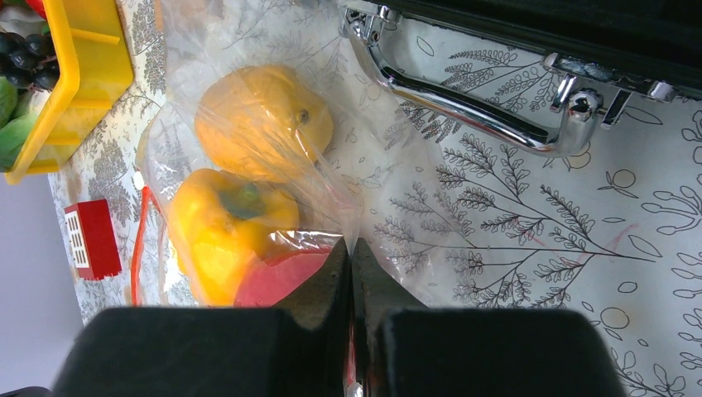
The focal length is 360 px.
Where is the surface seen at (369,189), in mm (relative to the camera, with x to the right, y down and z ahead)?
(9, -7, 202)

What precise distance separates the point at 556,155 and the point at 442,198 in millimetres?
55

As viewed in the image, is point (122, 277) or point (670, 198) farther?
point (122, 277)

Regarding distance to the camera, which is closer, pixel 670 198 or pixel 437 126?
pixel 670 198

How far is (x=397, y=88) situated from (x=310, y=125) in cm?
4.6

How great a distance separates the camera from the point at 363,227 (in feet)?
0.683

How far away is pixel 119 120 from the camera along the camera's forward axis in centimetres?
39.7

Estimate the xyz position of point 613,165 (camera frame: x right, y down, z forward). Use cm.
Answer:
(9.6, -1.4, 13.2)

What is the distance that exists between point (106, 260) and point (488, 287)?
475mm

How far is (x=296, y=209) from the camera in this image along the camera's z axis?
189 mm

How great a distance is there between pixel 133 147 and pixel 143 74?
0.083m

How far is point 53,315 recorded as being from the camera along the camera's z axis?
66.6cm

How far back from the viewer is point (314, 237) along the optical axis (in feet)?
0.602

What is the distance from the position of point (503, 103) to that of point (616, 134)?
0.140ft

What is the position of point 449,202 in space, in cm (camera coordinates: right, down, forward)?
(4.6, 0.0, 17.4)

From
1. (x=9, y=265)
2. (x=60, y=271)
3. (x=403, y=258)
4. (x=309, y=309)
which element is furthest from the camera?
(x=60, y=271)

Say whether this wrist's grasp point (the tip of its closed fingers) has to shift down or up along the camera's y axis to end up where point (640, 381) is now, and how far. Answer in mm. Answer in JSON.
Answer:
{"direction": "down", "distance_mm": 51}

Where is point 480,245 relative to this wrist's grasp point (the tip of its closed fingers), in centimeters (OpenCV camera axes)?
(6.0, 0.2, 1.8)

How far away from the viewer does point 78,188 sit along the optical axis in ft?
1.728

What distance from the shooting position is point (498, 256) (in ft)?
0.535

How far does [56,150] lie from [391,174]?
520 mm

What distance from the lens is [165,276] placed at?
1.263ft

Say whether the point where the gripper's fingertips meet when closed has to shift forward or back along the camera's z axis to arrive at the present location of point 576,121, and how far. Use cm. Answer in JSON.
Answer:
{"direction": "back", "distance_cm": 3.6}

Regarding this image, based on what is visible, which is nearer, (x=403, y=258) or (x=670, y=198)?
(x=670, y=198)

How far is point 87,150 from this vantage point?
478 mm

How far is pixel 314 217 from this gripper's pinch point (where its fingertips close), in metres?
0.044

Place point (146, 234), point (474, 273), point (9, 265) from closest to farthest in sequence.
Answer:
1. point (474, 273)
2. point (146, 234)
3. point (9, 265)
